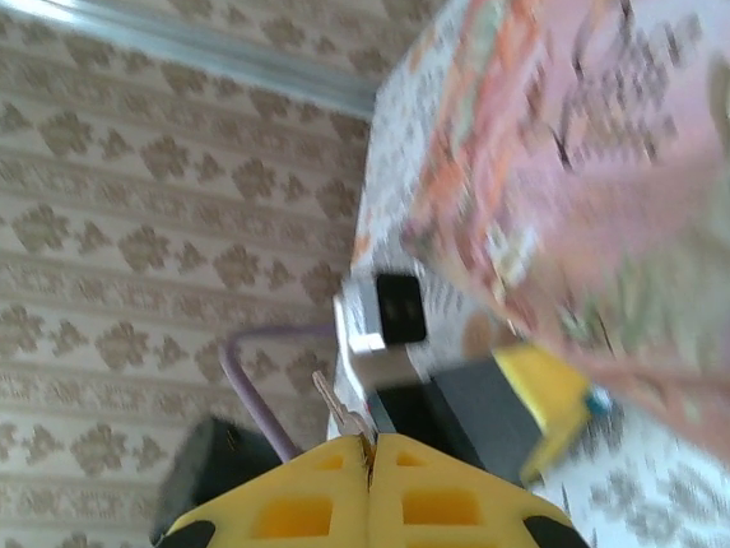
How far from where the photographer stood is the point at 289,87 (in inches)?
31.79

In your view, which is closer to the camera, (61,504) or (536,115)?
(536,115)

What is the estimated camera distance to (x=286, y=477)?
7.5 centimetres

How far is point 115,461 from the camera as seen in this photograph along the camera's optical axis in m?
0.68

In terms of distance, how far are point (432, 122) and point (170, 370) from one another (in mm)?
498

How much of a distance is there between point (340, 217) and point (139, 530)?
0.54 meters

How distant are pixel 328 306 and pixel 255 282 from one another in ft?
0.40

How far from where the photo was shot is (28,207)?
0.68 metres

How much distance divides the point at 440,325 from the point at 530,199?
0.25 metres

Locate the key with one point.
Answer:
[333, 403]

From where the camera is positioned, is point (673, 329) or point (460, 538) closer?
point (460, 538)

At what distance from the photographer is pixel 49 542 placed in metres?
0.64

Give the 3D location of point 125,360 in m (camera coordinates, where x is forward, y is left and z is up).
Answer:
(0.696, 0.338, -0.121)

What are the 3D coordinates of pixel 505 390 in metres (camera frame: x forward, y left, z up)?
(0.201, -0.057, -0.047)

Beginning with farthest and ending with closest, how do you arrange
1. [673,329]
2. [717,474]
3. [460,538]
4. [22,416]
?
[22,416] → [717,474] → [673,329] → [460,538]

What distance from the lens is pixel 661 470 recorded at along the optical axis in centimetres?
21.4

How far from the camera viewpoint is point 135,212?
2.374 ft

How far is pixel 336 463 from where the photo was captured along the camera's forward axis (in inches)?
3.20
